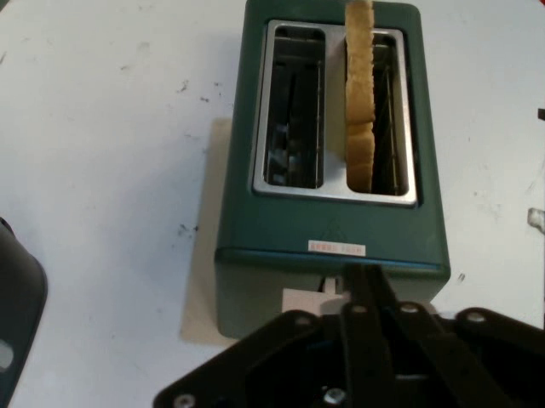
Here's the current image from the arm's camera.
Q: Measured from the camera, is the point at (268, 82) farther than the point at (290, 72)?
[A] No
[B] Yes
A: [A] No
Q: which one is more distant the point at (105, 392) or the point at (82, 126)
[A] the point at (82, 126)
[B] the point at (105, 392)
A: [A] the point at (82, 126)
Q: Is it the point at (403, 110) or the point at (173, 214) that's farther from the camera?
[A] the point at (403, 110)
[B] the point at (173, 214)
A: [B] the point at (173, 214)
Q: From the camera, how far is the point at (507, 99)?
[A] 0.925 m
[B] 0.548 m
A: [B] 0.548 m
